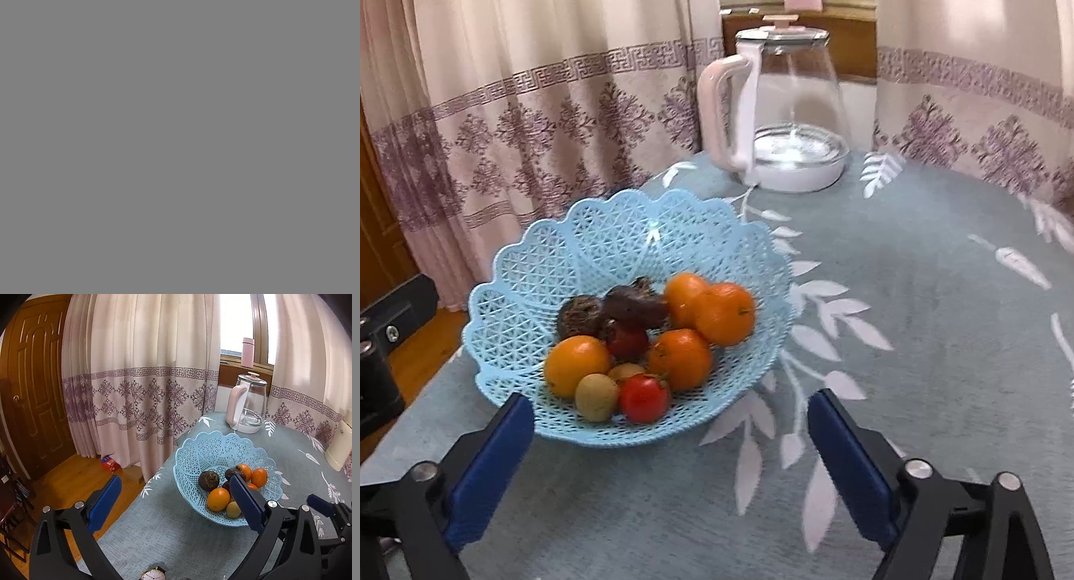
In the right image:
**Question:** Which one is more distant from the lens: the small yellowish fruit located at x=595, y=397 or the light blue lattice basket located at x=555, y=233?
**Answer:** light blue lattice basket

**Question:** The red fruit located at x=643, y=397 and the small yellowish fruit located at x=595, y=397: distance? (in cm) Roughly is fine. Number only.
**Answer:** 3

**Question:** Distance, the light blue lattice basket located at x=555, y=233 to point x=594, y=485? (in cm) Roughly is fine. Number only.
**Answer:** 20

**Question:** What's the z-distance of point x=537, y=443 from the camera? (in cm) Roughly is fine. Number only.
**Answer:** 19

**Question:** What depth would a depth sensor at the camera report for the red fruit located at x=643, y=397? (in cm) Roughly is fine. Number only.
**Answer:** 19

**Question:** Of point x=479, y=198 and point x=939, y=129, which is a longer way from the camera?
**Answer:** point x=479, y=198

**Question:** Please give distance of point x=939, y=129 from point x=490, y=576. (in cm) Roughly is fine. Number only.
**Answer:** 72

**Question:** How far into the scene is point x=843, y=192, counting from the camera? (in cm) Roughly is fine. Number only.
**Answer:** 41

